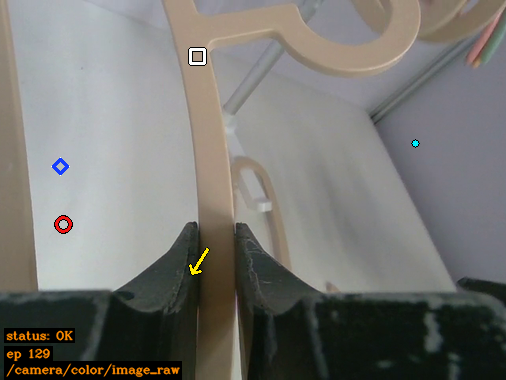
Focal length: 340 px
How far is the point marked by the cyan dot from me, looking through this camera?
95.3 cm
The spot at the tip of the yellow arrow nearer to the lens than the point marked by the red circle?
yes
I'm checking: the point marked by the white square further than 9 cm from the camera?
yes
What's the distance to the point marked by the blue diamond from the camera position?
41.5 cm
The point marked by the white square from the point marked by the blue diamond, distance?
34.9 cm
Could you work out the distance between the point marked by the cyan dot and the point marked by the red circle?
88.8 cm
